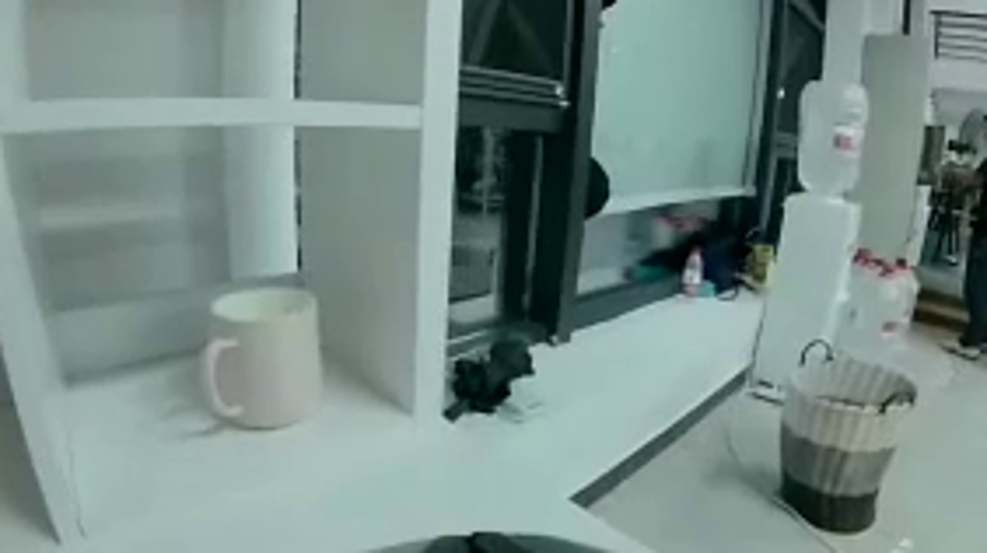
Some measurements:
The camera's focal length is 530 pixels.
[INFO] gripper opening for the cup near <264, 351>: 8.7cm
